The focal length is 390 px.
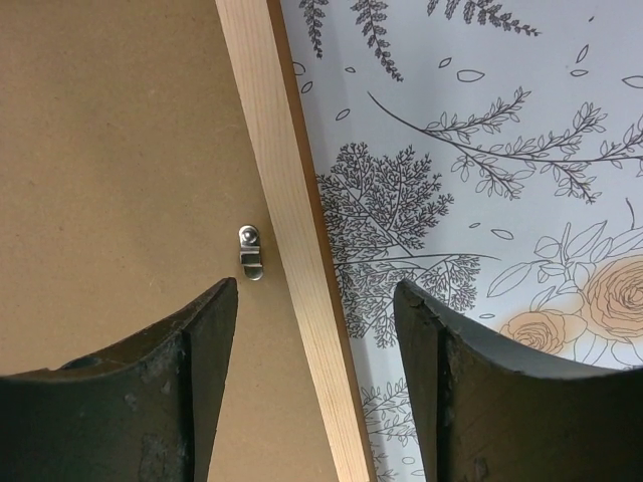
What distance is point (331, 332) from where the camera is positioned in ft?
0.517

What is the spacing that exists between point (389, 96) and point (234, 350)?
0.410ft

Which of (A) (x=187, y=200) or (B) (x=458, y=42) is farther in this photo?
(A) (x=187, y=200)

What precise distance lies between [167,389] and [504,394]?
0.064m

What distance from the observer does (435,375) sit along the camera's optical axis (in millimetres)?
99

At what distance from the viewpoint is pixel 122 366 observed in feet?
0.239

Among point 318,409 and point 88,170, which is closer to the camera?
point 88,170

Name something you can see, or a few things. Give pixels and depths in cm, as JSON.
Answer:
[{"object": "small metal turn clip", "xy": [249, 251], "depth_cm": 15.7}]

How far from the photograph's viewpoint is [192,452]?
9.6 centimetres

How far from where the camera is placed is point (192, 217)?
15.4cm

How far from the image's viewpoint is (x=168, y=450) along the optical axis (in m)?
0.081

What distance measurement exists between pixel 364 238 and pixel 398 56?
6.6 cm

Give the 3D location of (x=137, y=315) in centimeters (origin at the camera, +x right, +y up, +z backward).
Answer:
(-8.2, -3.3, -17.7)

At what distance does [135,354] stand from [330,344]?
92 mm

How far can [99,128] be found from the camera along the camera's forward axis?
14.4 centimetres

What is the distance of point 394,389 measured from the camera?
185 mm

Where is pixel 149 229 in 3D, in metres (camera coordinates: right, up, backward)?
(-0.069, 0.005, -0.158)

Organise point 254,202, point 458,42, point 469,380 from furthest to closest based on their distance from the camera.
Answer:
point 254,202, point 458,42, point 469,380
